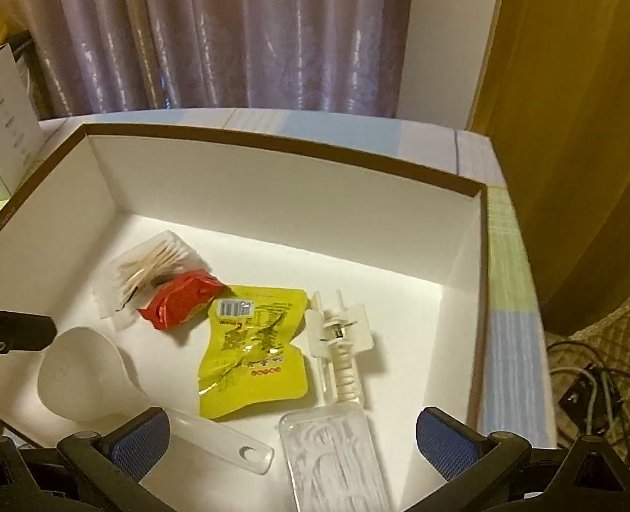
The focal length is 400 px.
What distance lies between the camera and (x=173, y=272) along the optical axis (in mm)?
328

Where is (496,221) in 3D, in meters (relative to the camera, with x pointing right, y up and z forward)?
(0.192, 0.041, 0.400)

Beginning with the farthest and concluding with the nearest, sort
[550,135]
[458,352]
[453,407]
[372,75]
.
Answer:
[372,75] > [550,135] > [458,352] > [453,407]

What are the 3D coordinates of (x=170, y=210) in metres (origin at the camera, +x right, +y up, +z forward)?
(-0.136, 0.046, 0.370)

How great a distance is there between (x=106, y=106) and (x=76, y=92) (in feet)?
0.528

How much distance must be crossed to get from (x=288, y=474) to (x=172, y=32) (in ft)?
4.624

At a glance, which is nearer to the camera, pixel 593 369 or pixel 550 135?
pixel 550 135

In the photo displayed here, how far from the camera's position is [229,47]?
1.272m

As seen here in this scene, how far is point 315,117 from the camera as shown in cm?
51.4

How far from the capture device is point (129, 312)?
31.8cm

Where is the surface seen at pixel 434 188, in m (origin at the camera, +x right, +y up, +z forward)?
(0.082, 0.048, 0.270)

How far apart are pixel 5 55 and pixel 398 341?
581mm

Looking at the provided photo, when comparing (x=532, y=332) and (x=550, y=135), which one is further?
(x=550, y=135)

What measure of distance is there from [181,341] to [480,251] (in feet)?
0.746

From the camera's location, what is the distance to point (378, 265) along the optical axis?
346mm

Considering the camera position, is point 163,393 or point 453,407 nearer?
point 453,407

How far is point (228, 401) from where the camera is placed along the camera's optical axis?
0.844 ft

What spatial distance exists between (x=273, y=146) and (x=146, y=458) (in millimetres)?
235

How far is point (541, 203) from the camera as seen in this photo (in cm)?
58.1

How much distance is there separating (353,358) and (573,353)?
618 mm

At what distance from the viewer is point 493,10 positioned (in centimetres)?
39.2

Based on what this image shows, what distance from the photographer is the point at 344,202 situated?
1.000 feet

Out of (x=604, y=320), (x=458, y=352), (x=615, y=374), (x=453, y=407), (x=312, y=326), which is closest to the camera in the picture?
(x=453, y=407)
